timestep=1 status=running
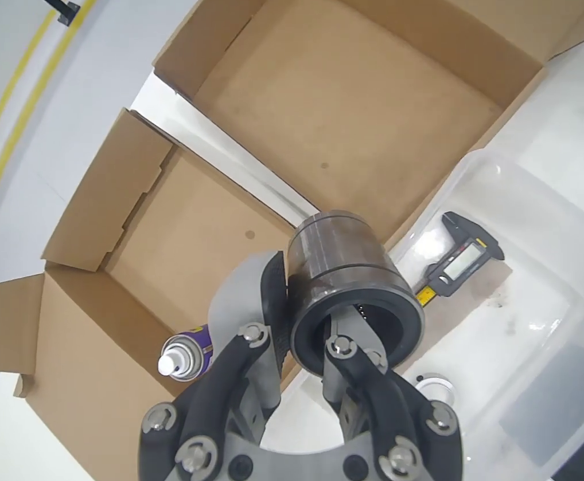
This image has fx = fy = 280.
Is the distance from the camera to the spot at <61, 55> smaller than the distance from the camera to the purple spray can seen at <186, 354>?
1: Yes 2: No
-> 2
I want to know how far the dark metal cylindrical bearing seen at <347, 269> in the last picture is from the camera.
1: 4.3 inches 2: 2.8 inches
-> 1
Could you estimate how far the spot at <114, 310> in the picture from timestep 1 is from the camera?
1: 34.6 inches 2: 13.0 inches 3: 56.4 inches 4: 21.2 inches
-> 2
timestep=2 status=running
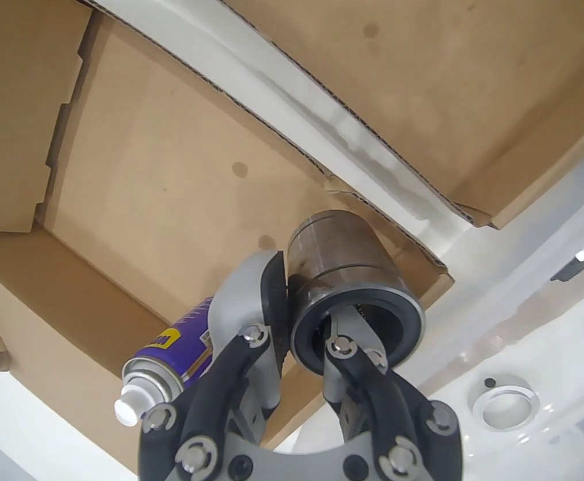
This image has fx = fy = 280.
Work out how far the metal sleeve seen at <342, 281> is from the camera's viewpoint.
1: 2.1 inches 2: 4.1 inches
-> 2
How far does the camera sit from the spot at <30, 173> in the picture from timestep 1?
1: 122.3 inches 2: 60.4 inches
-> 2
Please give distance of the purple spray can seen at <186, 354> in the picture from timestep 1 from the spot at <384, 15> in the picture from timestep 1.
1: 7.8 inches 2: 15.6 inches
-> 2
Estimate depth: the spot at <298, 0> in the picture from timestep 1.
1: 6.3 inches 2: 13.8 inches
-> 2
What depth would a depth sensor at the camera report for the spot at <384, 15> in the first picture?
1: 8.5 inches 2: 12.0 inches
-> 2
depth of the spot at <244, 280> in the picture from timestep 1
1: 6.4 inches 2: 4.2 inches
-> 2
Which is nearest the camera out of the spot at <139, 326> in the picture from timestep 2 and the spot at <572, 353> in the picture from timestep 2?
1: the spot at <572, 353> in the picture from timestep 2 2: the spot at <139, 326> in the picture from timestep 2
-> 1
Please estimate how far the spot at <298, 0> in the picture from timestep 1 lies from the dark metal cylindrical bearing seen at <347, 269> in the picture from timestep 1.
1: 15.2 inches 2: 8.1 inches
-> 1
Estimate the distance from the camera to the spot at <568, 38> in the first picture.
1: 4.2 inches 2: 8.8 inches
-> 2
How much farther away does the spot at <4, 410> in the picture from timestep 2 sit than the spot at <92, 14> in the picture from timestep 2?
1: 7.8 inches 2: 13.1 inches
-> 1
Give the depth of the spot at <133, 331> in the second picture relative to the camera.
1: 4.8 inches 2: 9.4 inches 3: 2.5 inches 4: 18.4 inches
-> 2
